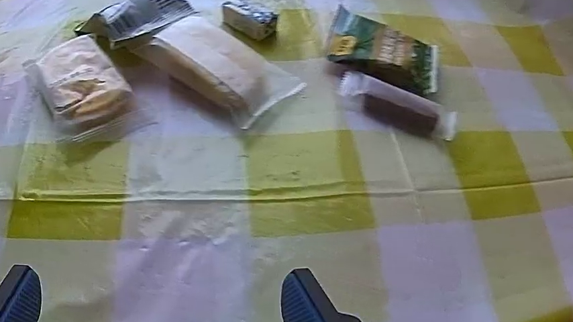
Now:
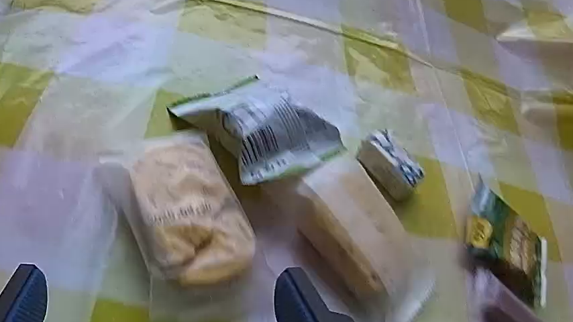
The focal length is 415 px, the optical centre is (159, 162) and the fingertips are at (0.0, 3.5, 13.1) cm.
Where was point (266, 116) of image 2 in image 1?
[124, 6]
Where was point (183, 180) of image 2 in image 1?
[73, 59]
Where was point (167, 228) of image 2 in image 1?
[61, 86]
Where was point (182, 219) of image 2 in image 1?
[72, 79]
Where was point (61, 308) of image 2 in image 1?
[6, 156]
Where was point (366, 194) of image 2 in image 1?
[212, 34]
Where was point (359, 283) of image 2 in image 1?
[215, 94]
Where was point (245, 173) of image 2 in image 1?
[112, 43]
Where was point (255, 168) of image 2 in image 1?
[120, 38]
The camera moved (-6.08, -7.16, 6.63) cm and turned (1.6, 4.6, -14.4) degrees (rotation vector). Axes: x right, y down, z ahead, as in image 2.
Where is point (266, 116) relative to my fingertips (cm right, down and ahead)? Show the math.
In image 1: (124, 6)
Lens distortion: small
Without the rotation = (124, 6) rotated by (-1.6, -4.6, 14.4) degrees = (130, 10)
Shift in x = 130 - 266 = -136 px
Pixels from centre = 130 - 159 = -29 px
Depth = (focal length * move right - pixels from centre * move ahead) / shift = (415 * (-6.08) - (-29) * 6.63) / (-136) = (-2523.2 - (-192.27)) / (-136) = -2330.93 / (-136) = 17.1 cm
Right of the camera = (x - centre x) * depth / focal length = (266 - 159) * 17.1 / 415 = 4.4 cm
Down from the camera = (y - centre y) * depth / focal length = (116 - 162) * 17.1 / 415 = -1.9 cm
Offset = (right, down, depth) - fingertips = (4.4, -1.9, 17.1) - (0.0, 3.5, 13.1) = (4.4, -5.4, 4.0) cm
If I closed now, would that point be between the fingertips? no
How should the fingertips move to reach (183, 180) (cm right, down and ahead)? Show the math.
In image 1: (73, 59)
Lens distortion: small
Without the rotation = (73, 59) rotated by (-1.6, -4.6, 14.4) degrees = (66, 47)
Shift in y = 47 - 180 = -133 px
Pixels from centre = 47 - 162 = -115 px
Depth = (focal length * move down - pixels from centre * move ahead) / shift = (415 * (-7.16) - (-115) * 6.63) / (-133) = (-2971.4 - (-762.45)) / (-133) = -2208.95 / (-133) = 16.6 cm
Right of the camera = (x - centre x) * depth / focal length = (183 - 159) * 16.6 / 415 = 1.0 cm
Down from the camera = (y - centre y) * depth / focal length = (180 - 162) * 16.6 / 415 = 0.7 cm
Offset = (right, down, depth) - fingertips = (1.0, 0.7, 16.6) - (0.0, 3.5, 13.1) = (1.0, -2.8, 3.5) cm
If I closed now, would that point be between the fingertips? no
